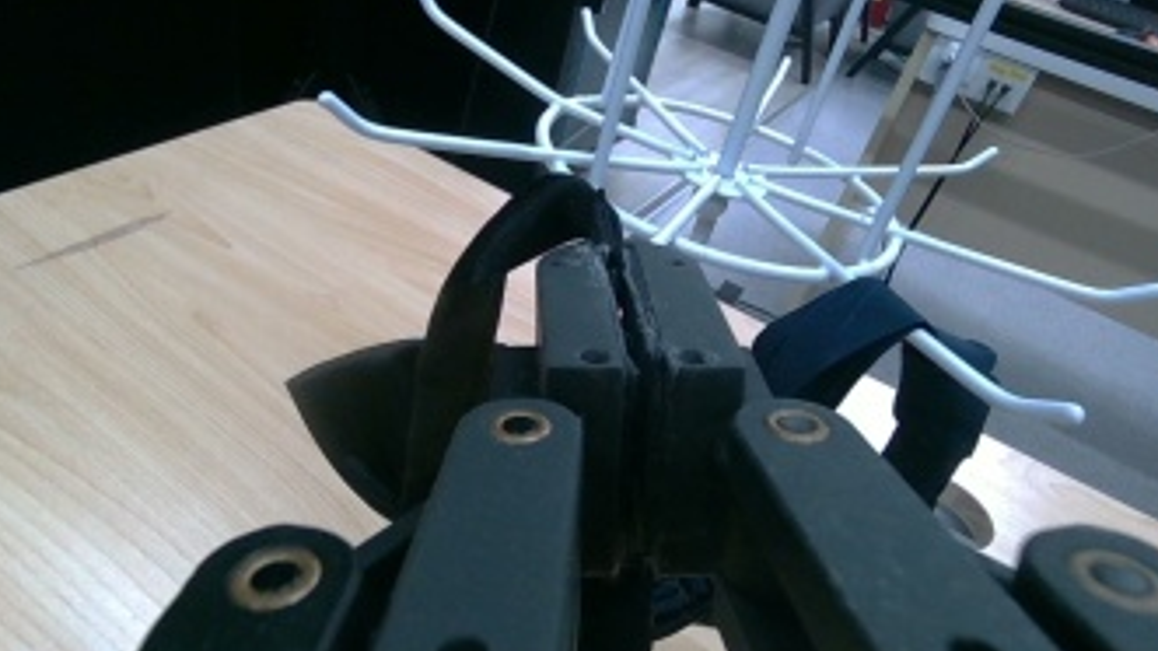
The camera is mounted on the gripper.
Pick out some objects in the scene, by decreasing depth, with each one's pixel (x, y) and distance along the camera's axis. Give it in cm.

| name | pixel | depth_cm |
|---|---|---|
| dark blue strap | [823, 348] | 15.8 |
| dark blue strap | [942, 421] | 15.4 |

